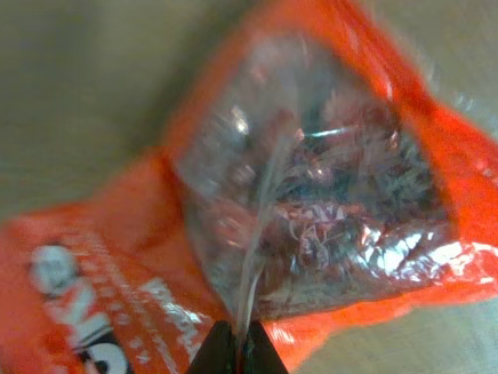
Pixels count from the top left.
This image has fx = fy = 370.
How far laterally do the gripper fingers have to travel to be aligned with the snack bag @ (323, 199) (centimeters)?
Right by 3.0cm.
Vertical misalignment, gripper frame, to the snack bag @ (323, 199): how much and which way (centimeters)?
Up by 2.0cm.
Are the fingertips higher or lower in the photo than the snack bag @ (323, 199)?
Lower.
